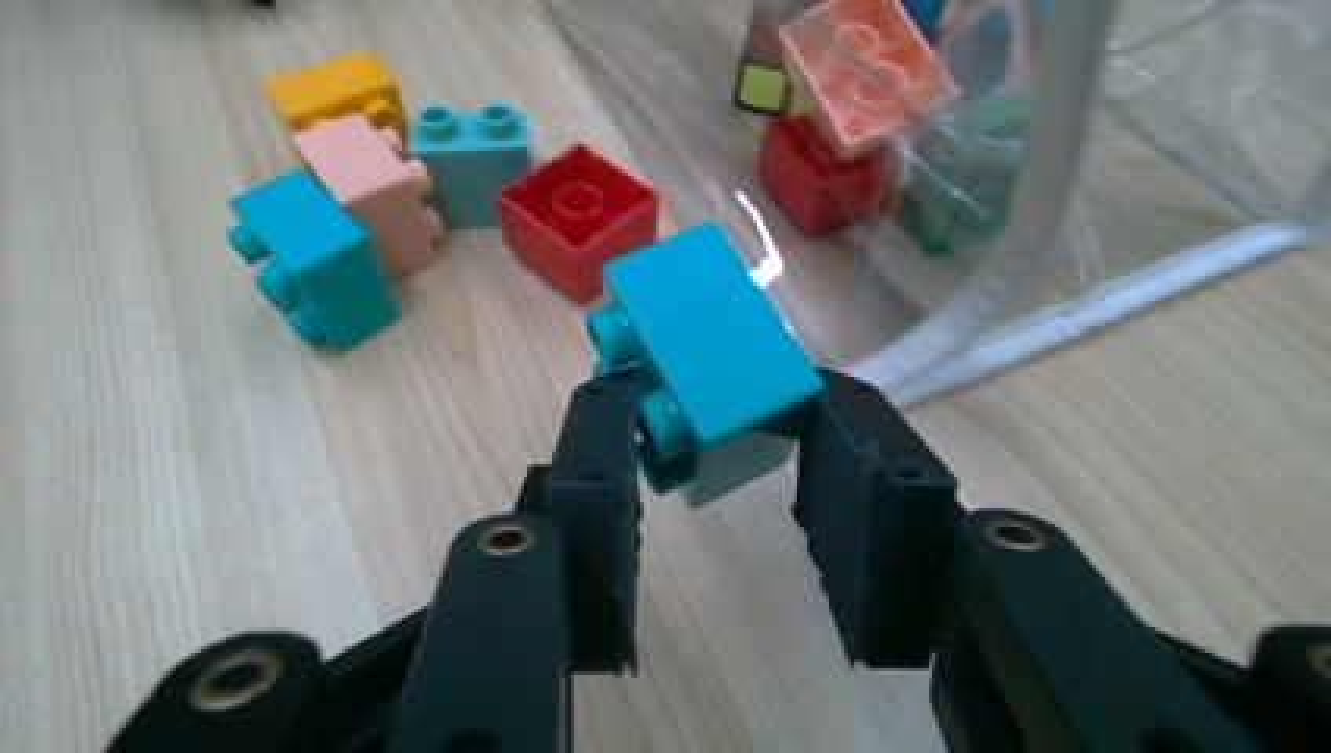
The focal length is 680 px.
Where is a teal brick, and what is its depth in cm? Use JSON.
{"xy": [469, 145], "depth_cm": 18.1}
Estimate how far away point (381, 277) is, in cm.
16.9
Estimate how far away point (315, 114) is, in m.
0.184
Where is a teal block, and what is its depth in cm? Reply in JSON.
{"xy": [321, 280], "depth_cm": 15.6}
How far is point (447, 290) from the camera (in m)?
0.191
